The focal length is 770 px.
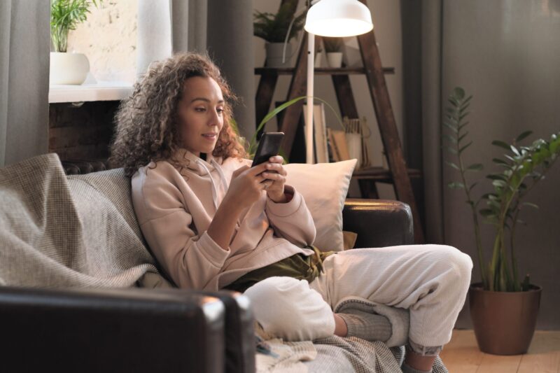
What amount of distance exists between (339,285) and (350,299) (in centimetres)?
7

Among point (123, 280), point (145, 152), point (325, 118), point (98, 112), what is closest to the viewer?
point (123, 280)

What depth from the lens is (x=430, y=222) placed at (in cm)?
367

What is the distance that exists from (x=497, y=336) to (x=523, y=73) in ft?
3.93

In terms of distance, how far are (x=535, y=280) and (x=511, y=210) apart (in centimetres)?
54

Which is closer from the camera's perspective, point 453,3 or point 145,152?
point 145,152

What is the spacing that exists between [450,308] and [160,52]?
1279mm

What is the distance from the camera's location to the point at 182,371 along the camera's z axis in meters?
1.05

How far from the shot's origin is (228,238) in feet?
6.22

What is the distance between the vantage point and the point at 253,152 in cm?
289

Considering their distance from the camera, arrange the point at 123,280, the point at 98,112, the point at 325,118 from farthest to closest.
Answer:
the point at 325,118
the point at 98,112
the point at 123,280

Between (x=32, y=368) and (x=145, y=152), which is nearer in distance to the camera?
(x=32, y=368)

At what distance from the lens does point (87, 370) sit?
3.57ft

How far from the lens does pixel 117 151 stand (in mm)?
2154

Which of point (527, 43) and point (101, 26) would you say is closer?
point (101, 26)

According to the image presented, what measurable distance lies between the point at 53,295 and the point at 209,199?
38.5 inches

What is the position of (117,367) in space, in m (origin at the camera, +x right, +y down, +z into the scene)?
(-0.23, 0.25, 1.08)

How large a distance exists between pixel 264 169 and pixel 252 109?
1.19m

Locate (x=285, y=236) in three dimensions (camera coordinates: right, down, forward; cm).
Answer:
(2, 14, 216)

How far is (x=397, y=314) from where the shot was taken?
6.53ft

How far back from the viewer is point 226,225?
6.20ft

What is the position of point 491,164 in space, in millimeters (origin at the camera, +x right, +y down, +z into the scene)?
(977, -103, 3547)

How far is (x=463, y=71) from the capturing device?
3545 millimetres
